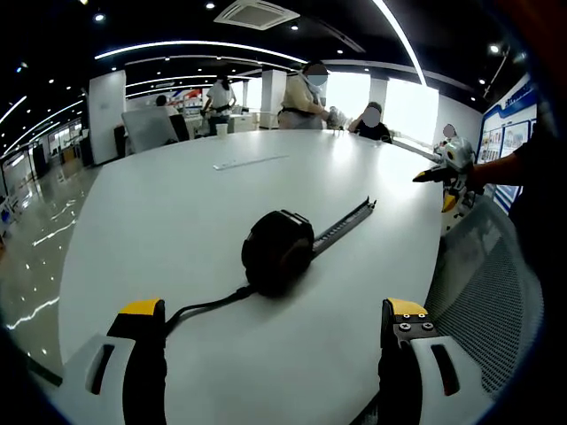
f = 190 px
Judge whether the case at 276,250 lies more than 30 centimetres away from the camera. True or false? -> false
which one is more distant point 423,251 or point 243,129 -> point 243,129
How far is point 429,302 from where the picture was taken? -> roughly 19.6 centimetres
What's the z-distance of point 217,259 from the camera? -> roughly 24.9 centimetres
which is deeper point 273,361 or point 290,314 -> point 290,314
What's the depth of point 405,164 in this frame? -> roughly 92.6 centimetres
